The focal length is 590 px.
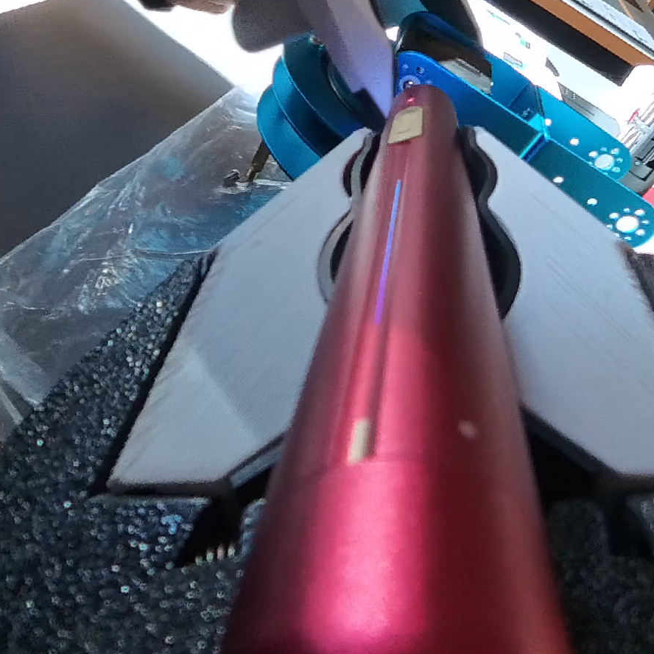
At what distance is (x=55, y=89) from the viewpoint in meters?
0.27

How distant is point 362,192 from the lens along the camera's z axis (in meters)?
0.11

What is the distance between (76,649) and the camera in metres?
0.06

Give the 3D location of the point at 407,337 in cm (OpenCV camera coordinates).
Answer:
(0.9, 0.0, 6.3)

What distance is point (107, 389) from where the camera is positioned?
0.08 metres

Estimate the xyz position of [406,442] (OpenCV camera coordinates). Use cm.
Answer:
(0.7, 0.9, 5.4)

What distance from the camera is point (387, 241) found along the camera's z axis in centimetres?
8.0

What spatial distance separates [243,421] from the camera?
0.248ft

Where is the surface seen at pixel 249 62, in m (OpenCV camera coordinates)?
(-0.046, -0.163, 0.348)

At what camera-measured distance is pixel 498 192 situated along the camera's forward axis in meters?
0.10

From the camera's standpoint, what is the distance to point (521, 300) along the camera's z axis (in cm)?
8.3

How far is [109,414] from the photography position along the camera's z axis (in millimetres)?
79
